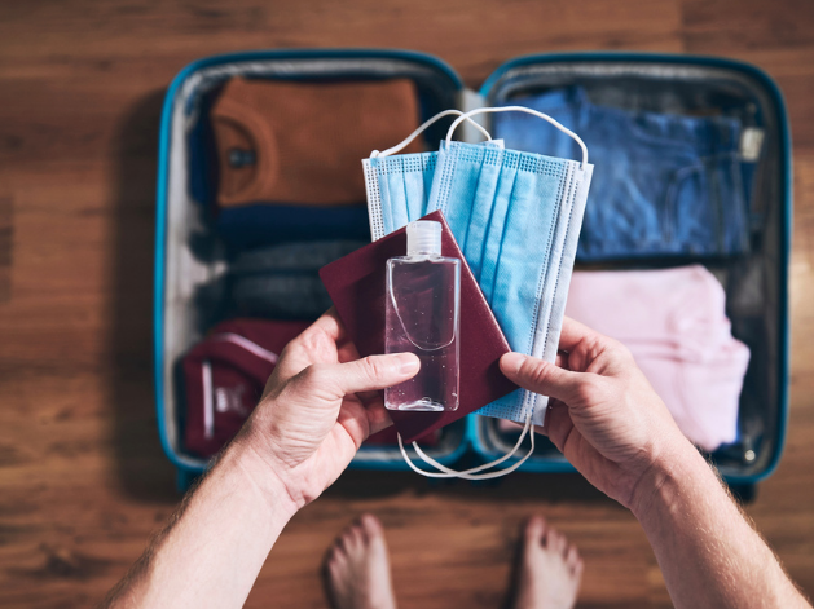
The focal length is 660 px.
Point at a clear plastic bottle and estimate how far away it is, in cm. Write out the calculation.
Pixel: (425, 320)
Edges: (422, 221), (426, 410)
Span in pixels = √((426 − 422)² + (410 − 221)²) = 189 px
Real span ≈ 13.0 cm
Depth = focal length × real span / span in pixels = 660 × 13.0 / 189 = 45.4 cm
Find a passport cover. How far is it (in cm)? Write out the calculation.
Pixel: (369, 325)
Edges: (348, 255), (493, 400)
Span in pixels = √((493 − 348)² + (400 − 255)²) = 205 px
Real span ≈ 14.4 cm
Depth = focal length × real span / span in pixels = 660 × 14.4 / 205 = 46.4 cm
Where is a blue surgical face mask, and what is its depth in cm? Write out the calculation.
Pixel: (496, 234)
Edges: (447, 113), (542, 423)
Span in pixels = √((542 − 447)² + (423 − 113)²) = 324 px
Real span ≈ 23.3 cm
Depth = focal length × real span / span in pixels = 660 × 23.3 / 324 = 47.5 cm
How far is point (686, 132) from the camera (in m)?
0.657
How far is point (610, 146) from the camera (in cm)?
65.9
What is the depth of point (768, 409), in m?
0.652
